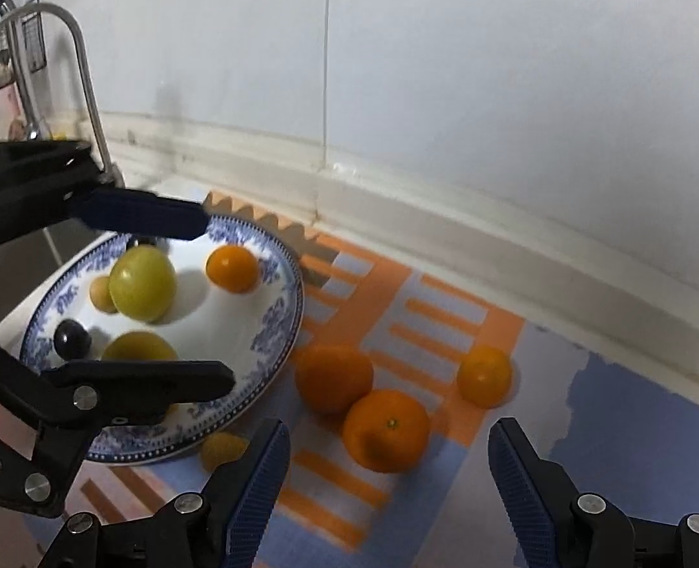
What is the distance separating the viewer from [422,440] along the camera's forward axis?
16.7cm

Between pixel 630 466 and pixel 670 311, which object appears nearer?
pixel 630 466

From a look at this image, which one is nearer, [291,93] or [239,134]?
[291,93]

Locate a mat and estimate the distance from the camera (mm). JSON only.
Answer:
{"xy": [608, 455], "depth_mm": 176}

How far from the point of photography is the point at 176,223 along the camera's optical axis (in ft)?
0.492

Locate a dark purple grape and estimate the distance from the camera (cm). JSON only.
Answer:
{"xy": [71, 338], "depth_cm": 21.3}

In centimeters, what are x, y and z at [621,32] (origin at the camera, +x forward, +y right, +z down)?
(14.5, 14.0, -14.2)

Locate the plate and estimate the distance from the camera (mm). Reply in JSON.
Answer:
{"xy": [281, 317], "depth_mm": 241}

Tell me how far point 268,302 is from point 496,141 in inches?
7.06

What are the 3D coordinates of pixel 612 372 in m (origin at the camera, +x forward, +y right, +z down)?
(0.215, 0.171, 0.055)

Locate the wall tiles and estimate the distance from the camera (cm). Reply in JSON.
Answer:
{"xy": [513, 99], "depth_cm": 20.9}

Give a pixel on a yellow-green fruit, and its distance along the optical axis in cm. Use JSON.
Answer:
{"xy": [143, 283], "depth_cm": 22.4}

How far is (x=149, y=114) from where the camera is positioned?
0.416m

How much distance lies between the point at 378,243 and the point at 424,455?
0.173m

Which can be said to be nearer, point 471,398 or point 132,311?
point 471,398

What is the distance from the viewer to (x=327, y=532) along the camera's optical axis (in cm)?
15.8

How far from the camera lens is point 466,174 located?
0.259m

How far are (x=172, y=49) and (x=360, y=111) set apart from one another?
234 mm

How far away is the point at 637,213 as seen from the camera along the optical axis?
200 mm

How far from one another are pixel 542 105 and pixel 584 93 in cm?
2.8

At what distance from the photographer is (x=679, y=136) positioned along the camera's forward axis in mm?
157

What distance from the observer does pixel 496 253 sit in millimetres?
265
